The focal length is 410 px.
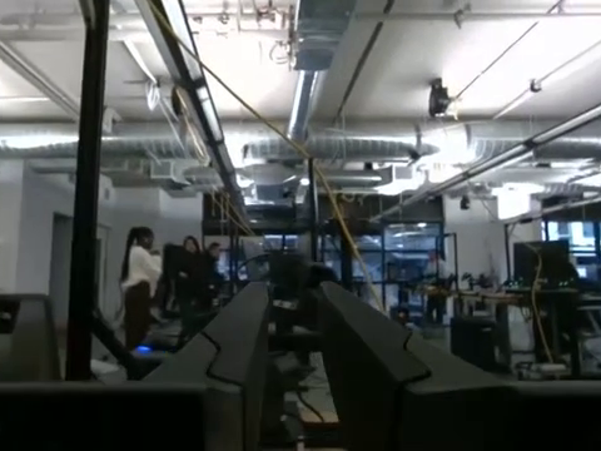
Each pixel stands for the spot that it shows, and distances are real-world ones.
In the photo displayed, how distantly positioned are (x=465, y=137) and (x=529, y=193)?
6.601ft

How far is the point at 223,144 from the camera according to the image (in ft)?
12.720

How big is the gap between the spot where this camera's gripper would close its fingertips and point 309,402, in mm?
858

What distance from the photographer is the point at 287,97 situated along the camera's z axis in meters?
4.019

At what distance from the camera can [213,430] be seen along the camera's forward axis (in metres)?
0.041

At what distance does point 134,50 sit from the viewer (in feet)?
10.975

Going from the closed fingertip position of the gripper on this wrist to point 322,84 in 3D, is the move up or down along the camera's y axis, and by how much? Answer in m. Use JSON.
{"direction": "up", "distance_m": 1.157}

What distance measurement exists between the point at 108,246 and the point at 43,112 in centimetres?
187.8

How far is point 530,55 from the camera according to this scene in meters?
3.615

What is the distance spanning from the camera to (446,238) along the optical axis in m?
5.904

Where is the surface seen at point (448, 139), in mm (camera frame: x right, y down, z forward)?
(1626, -950, 4671)

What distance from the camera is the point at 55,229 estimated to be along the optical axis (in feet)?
17.456

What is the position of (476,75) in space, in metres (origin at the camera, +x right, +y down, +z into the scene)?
(1.594, -1.369, 3.874)

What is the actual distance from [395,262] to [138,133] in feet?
12.333

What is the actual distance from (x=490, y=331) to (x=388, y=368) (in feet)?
17.942

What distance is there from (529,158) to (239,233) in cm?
366.6

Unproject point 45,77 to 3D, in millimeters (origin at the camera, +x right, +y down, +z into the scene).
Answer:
(-2356, -1377, 3513)

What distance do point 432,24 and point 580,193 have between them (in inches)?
164.78

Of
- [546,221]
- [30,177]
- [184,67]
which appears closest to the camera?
[184,67]

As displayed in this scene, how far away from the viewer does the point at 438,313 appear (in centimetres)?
561.1

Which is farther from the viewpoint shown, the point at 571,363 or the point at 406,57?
the point at 571,363

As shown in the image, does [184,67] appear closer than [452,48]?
Yes

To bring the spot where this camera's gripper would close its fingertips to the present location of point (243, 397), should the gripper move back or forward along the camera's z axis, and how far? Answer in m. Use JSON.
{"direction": "back", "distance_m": 0.047}

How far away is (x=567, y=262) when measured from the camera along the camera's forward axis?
15.516ft

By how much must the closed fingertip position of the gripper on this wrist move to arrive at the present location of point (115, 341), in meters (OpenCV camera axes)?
(-0.355, 0.204, 0.635)

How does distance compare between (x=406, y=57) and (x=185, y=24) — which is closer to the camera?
(x=185, y=24)

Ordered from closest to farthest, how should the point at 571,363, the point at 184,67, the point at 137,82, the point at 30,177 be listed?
the point at 184,67, the point at 137,82, the point at 571,363, the point at 30,177
